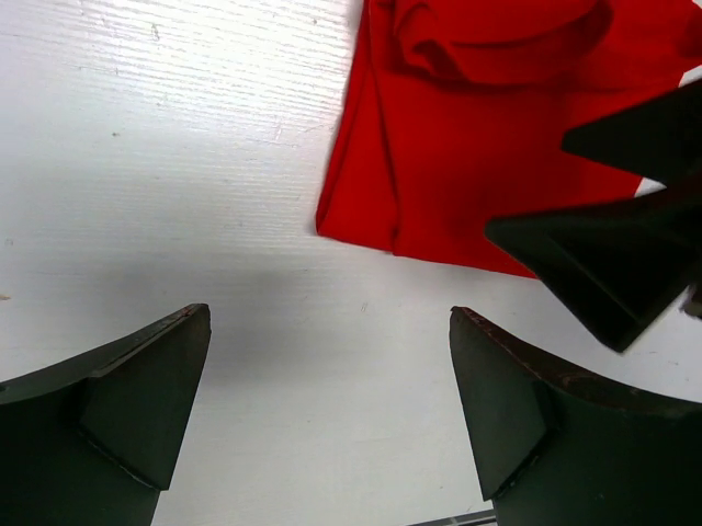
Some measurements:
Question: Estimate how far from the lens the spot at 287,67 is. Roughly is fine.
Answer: The camera is separated from the spot at 287,67 by 9 in.

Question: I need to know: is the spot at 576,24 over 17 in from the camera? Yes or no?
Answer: No

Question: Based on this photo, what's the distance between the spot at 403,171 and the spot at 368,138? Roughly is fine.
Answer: Straight-line distance, the spot at 403,171 to the spot at 368,138: 1 in.

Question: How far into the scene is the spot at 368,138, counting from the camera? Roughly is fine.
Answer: The camera depth at the spot at 368,138 is 9 in.

